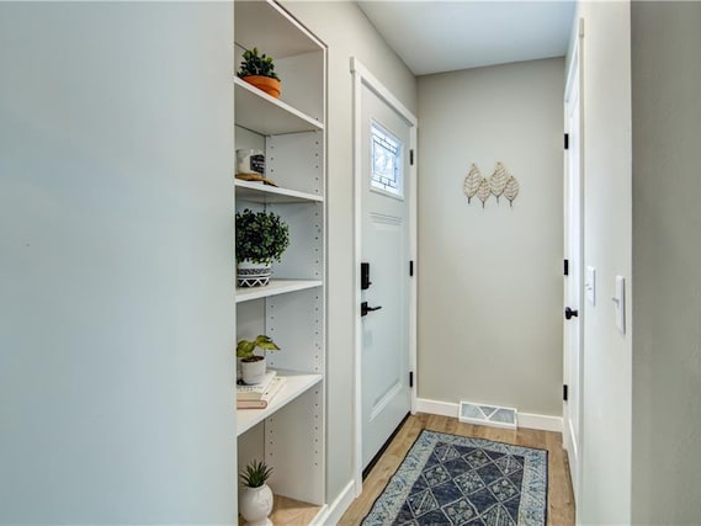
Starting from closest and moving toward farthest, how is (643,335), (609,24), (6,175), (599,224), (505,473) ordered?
(6,175), (643,335), (609,24), (599,224), (505,473)

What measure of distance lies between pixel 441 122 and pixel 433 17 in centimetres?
83

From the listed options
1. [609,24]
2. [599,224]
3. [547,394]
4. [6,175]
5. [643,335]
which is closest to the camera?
[6,175]

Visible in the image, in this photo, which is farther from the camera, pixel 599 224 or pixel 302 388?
pixel 302 388

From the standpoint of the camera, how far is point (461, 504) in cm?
195

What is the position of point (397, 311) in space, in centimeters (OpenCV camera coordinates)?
(32, 32, 277)

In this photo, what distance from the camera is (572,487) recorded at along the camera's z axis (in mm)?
2081

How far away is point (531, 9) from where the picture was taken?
6.89ft

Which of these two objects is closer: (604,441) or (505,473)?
(604,441)

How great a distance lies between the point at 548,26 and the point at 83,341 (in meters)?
2.64

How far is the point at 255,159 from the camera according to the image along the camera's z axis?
147 cm

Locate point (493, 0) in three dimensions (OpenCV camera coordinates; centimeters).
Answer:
(72, -131, 204)

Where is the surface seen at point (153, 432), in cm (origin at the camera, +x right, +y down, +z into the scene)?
(-34, 30, 74)

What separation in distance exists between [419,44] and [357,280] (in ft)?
5.06

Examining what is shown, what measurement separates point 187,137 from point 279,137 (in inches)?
40.5

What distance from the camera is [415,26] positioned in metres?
2.30

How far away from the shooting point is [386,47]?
2.46 m

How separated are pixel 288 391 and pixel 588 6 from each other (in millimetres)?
1771

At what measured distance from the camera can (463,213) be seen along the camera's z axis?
2909 millimetres

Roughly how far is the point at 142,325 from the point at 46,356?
0.49ft

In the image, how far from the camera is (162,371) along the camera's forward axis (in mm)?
754

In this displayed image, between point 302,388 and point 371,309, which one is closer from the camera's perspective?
point 302,388

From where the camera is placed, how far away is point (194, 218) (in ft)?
2.72
